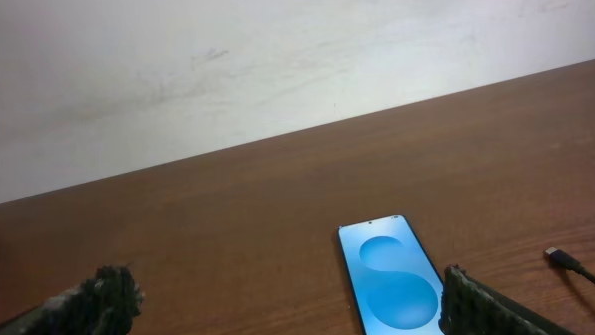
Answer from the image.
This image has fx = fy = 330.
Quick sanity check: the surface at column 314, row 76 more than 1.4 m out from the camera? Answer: Nope.
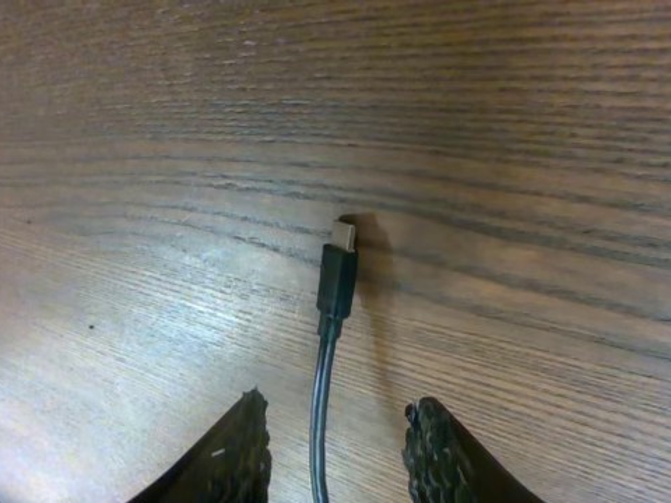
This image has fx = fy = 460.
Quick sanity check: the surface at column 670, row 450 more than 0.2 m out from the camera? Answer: Nope.
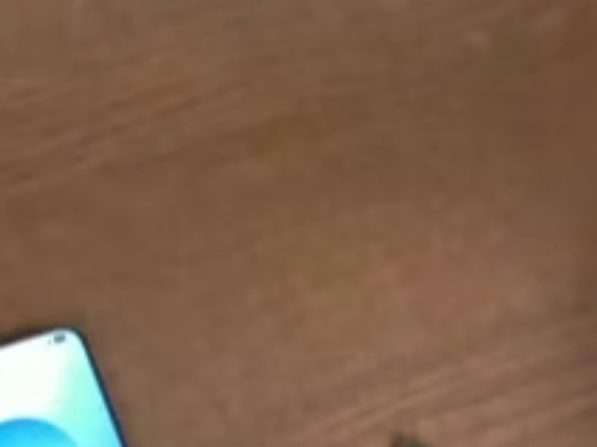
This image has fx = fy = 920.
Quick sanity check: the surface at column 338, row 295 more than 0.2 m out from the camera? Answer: Yep.
